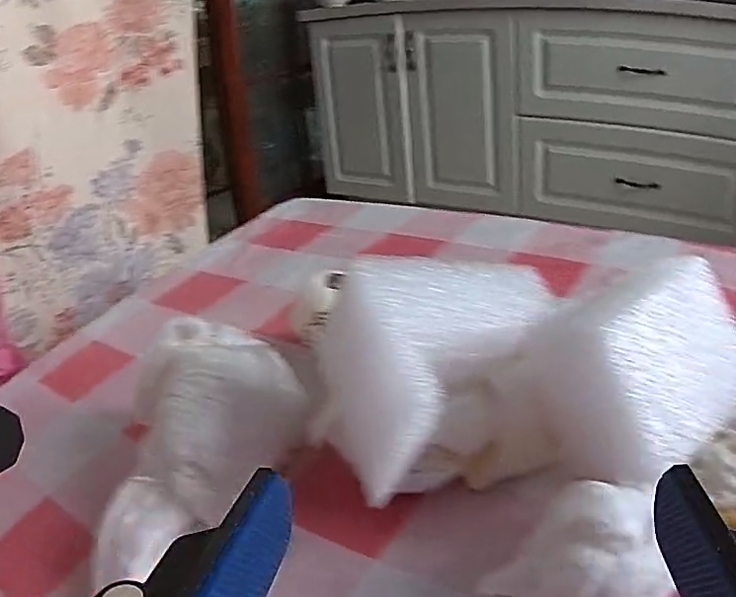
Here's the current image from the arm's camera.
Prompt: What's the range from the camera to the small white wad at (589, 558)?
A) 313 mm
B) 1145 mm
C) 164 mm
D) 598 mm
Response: C

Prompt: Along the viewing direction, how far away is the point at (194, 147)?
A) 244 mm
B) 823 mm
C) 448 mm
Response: B

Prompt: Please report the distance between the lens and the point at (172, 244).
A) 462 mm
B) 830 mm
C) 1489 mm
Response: B

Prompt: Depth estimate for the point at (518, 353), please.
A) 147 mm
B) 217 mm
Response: B

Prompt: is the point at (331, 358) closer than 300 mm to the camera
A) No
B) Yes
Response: B

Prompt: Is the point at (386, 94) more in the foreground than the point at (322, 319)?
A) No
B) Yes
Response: A

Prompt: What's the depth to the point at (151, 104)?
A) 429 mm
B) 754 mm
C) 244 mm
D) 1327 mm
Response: B

